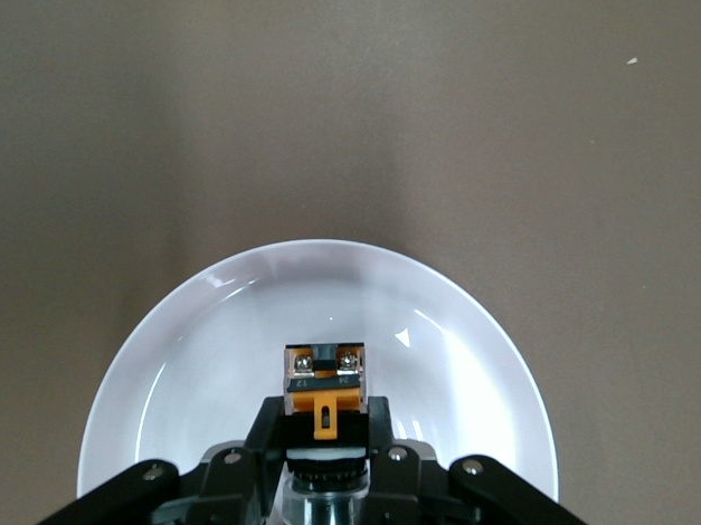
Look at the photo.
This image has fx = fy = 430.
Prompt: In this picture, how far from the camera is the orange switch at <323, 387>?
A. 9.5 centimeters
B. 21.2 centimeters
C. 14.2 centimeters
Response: C.

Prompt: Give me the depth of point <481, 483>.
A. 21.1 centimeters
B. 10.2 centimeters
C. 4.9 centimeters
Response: B.

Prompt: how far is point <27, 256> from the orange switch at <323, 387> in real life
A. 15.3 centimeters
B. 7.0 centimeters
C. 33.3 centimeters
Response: A.

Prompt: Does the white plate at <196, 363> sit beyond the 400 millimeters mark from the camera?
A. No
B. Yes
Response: A.

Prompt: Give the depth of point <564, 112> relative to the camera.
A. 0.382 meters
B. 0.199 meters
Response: B.

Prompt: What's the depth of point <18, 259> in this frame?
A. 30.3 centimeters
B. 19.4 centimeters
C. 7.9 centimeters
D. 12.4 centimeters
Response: B.

